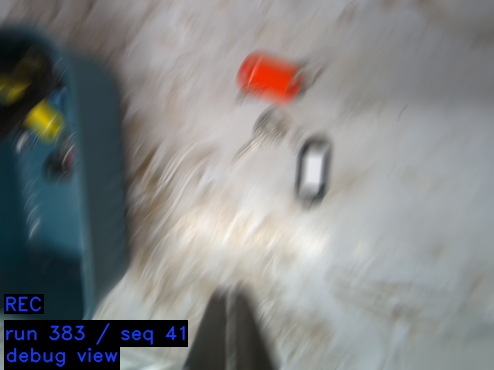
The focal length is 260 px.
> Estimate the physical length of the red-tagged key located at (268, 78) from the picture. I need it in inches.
1.9
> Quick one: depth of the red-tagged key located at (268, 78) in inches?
7.9
